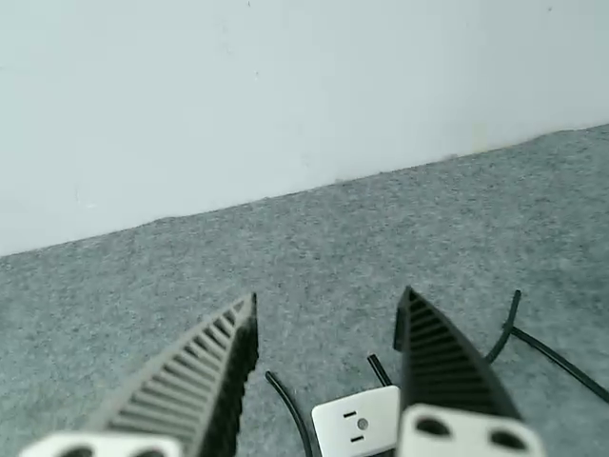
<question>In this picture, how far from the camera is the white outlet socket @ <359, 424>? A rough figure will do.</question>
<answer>About 23 centimeters.</answer>
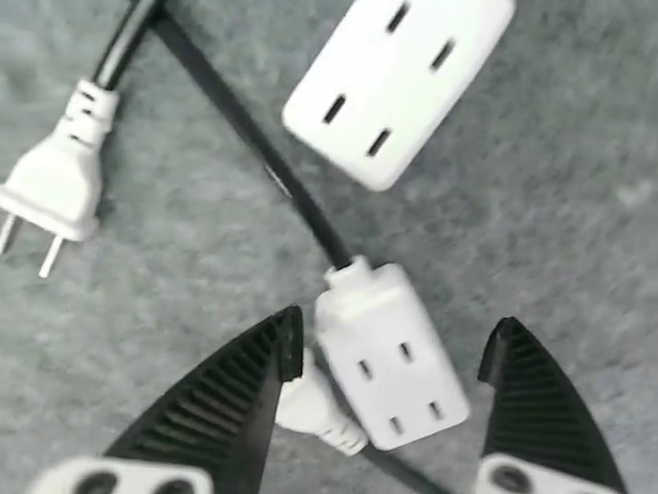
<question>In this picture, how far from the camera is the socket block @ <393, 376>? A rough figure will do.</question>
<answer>About 13 centimeters.</answer>
